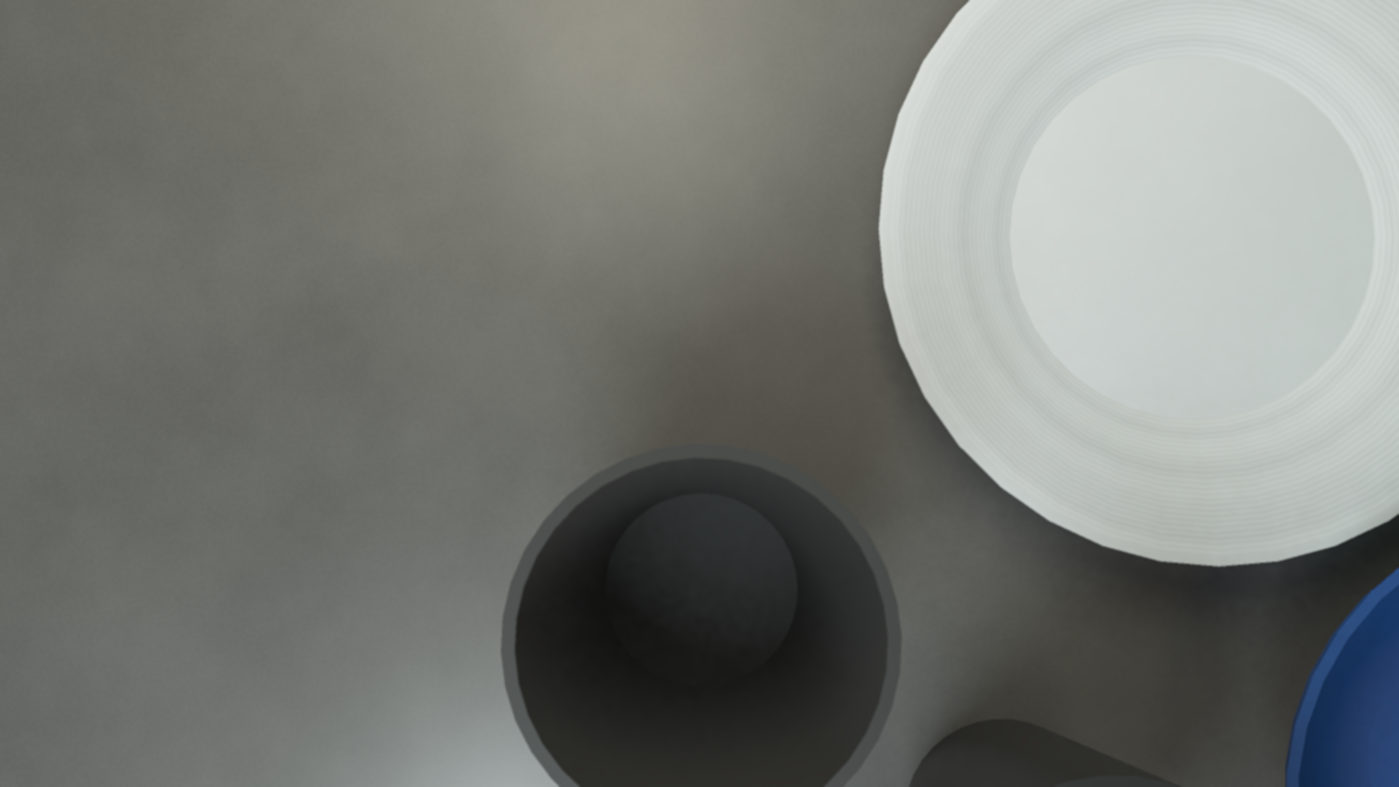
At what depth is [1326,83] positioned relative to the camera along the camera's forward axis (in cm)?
32.4

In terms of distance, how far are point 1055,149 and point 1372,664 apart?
17.2 centimetres

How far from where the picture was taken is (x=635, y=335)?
12.95 inches

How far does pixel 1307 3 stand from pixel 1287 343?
9.6 cm

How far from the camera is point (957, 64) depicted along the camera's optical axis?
31.3 cm

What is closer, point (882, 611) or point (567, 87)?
point (882, 611)

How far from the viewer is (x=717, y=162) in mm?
330

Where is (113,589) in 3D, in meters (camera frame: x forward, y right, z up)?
(0.328, -0.170, -0.057)

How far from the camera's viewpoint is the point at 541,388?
0.329 m

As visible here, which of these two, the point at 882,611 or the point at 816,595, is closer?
the point at 882,611

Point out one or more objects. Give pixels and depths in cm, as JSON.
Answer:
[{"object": "cup", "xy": [700, 628], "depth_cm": 32.3}]

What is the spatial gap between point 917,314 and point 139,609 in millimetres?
239

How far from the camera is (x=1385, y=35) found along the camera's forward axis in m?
0.317

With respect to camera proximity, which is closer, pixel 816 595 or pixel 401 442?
pixel 816 595

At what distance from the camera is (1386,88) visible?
1.048 feet

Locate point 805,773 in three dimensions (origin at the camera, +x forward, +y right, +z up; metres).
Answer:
(0.255, 0.024, -0.086)

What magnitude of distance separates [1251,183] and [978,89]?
8.5 centimetres

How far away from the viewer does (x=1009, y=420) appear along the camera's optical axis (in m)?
0.314
